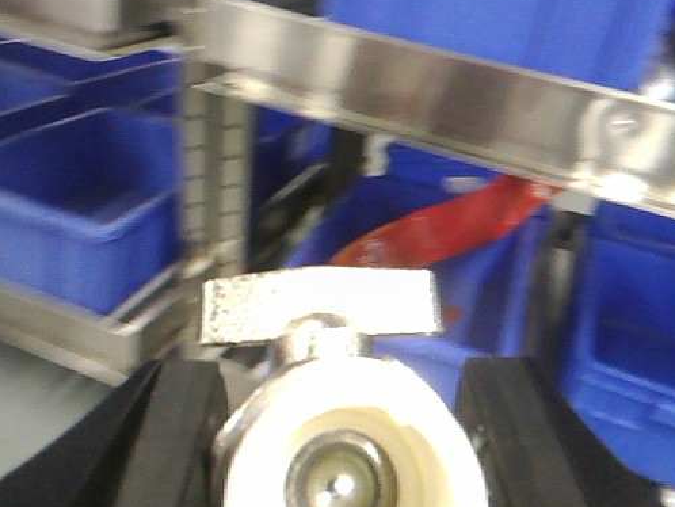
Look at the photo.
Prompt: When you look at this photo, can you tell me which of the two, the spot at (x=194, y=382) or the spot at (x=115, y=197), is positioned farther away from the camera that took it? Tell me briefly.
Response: The spot at (x=115, y=197), I'd say.

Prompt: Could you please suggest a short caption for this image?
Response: Gripper facing blue bins on metal shelving

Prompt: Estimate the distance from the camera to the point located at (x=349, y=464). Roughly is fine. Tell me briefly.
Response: 10cm or so.

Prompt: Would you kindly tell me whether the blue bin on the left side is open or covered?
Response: The blue bin on the left is open at the top, with no lid on it.

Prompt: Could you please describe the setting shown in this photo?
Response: It looks like a storage area with metal shelving that holds blue plastic bins.

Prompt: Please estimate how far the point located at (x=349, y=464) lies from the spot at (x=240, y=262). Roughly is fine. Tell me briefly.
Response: 94cm or so.

